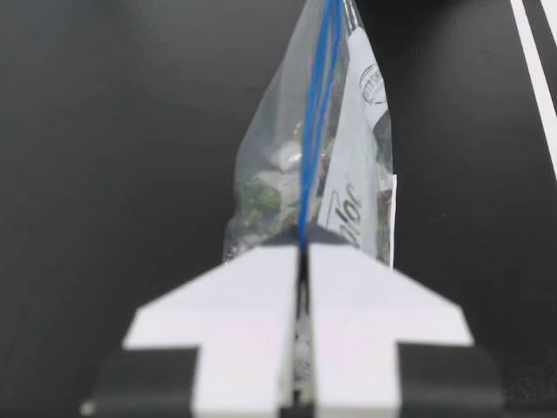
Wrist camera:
**Question:** Which one is more in the foreground, the spot at (x=83, y=373) or the spot at (x=97, y=184)?
**Answer:** Comparing the spot at (x=83, y=373) and the spot at (x=97, y=184), the smaller distance from the camera belongs to the spot at (x=83, y=373).

**Question:** What's the depth of the spot at (x=183, y=74) in this frame?
**Answer:** Seen from the camera, the spot at (x=183, y=74) lies at a depth of 424mm.

**Question:** In three-dimensional space, how far apart are the spot at (x=83, y=374) and the spot at (x=489, y=183)?
**Answer:** The 3D distance between the spot at (x=83, y=374) and the spot at (x=489, y=183) comes to 267mm.

**Question:** Compare the spot at (x=76, y=370) with the spot at (x=489, y=183): which one is closer to the camera?
**Answer:** Depth-wise, of the spot at (x=76, y=370) and the spot at (x=489, y=183), the nearer is the spot at (x=76, y=370).

**Question:** What depth would a depth sensor at the camera report for the spot at (x=533, y=345)?
**Answer:** The camera is separated from the spot at (x=533, y=345) by 290mm.

